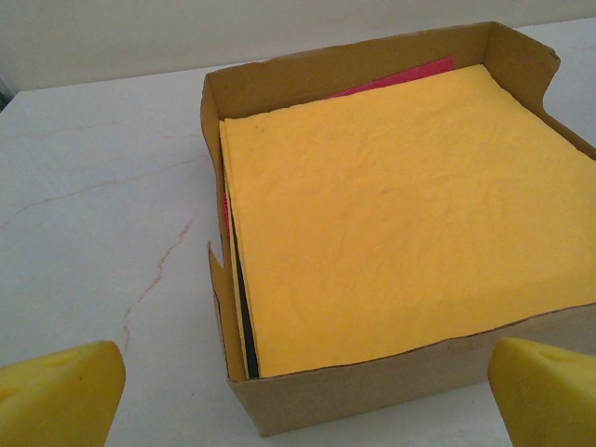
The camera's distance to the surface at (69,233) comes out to 23.1 cm.
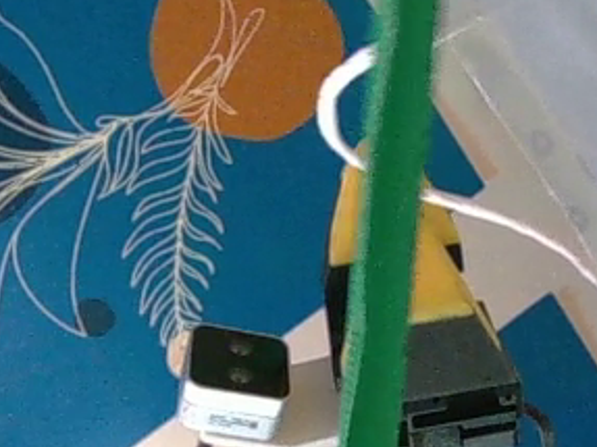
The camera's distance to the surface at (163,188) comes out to 71.3 cm.
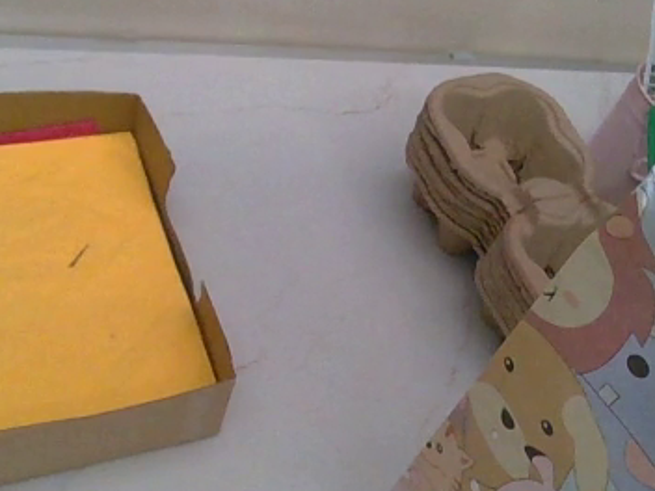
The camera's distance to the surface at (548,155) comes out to 49.7 cm.
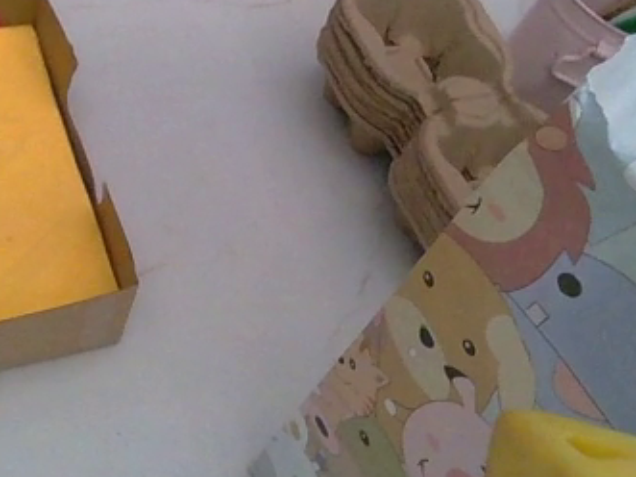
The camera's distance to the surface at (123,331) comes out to 36.7 cm.
